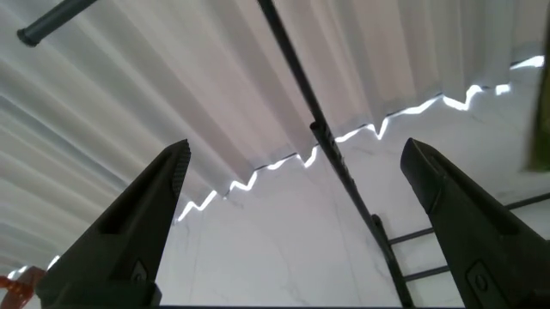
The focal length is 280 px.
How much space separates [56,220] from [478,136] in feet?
7.555

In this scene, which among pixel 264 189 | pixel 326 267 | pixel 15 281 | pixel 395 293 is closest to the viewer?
pixel 395 293

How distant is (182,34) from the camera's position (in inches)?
43.29

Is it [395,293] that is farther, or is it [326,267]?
[326,267]

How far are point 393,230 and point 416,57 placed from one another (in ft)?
2.514

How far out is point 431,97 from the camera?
1381 mm

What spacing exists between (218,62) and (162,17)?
0.865 ft

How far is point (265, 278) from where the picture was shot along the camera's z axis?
47.66 inches

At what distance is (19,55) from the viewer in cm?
106.2

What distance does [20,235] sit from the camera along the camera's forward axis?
176.8 centimetres

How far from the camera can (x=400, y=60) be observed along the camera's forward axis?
1245 mm

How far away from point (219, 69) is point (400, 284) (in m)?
1.087

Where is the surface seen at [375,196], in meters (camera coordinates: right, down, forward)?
(0.449, 0.180, 1.219)

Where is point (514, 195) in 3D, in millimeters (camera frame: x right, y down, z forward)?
(850, 138, 968)

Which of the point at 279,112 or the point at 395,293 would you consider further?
the point at 279,112

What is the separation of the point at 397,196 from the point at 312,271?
476mm

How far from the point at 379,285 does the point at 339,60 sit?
0.924 metres

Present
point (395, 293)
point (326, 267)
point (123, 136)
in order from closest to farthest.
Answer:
point (395, 293) < point (326, 267) < point (123, 136)

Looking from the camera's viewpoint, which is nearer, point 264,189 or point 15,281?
point 264,189

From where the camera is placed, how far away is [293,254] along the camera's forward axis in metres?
1.222

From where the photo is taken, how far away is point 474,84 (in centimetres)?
129.3

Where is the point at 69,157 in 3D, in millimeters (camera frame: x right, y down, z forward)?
(-983, 8, 1336)

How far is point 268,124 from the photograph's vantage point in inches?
56.28
